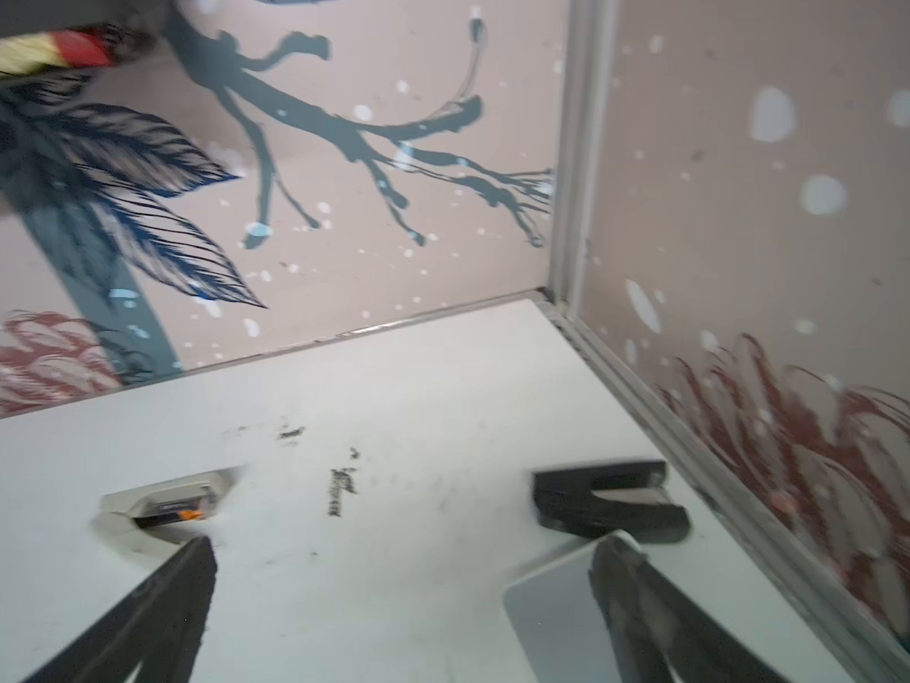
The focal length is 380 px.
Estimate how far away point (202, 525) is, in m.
0.34
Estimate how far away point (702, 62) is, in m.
0.30
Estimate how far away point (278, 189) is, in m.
0.47
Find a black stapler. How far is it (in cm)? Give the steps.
Location: (606, 503)
Edge pixels: (533, 502), (671, 502)
Size in pixels = 671 - 533 = 138 px
True size ~ 9.8 cm
Distance = focal length * true size / size in pixels = 380 * 9.8 / 138 = 27.0 cm
